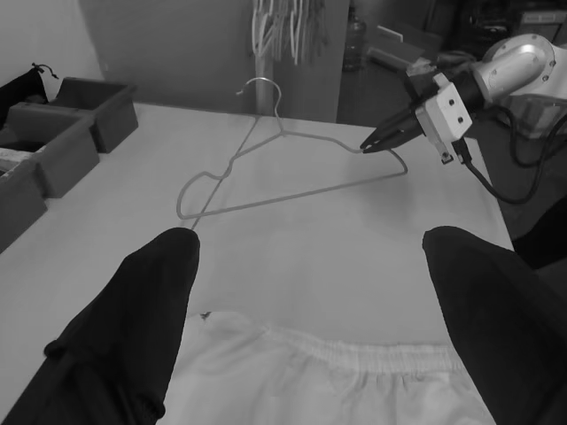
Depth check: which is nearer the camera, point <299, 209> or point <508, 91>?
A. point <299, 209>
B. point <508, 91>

B.

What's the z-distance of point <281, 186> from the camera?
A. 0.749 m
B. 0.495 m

B.

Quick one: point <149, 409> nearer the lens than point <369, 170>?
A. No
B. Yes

B.

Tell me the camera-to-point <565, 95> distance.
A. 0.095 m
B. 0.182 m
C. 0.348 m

C.

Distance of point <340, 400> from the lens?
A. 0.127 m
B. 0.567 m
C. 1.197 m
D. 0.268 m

D.

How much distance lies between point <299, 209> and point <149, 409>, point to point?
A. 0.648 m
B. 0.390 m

B.

